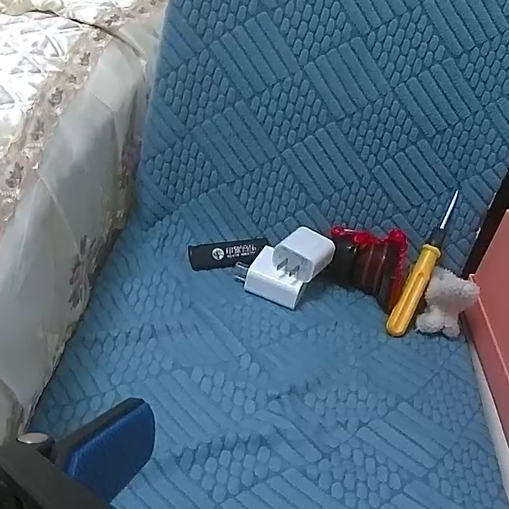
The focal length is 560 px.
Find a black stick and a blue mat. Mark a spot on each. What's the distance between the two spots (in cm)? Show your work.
Black stick: at (224, 253), depth ≈ 53.3 cm
Blue mat: at (306, 107), depth ≈ 49.7 cm
Offset in the image plane ≈ 15.6 cm
Depth offset = 53.3 - 49.7 = 3.6 cm
Straight-line distance = sqrt(offset in the image plane^2 + depth offset^2) = sqrt(15.6^2 + 3.6^2) = 16.0 cm
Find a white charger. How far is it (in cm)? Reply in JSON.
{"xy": [287, 272], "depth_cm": 50.8}
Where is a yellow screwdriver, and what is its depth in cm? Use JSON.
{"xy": [413, 289], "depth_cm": 52.3}
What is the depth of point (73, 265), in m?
0.389
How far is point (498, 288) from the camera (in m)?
0.527
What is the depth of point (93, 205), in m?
0.427
